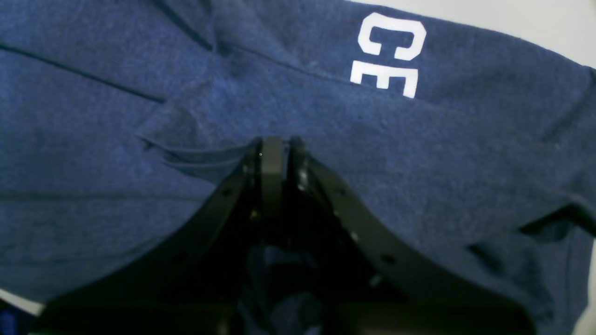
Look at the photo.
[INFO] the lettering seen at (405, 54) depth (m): 0.14
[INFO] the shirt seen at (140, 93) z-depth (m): 0.12
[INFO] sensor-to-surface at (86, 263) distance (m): 0.12
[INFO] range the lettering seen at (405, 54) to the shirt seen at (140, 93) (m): 0.14
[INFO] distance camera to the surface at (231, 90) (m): 0.12
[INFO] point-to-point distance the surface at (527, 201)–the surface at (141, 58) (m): 0.20
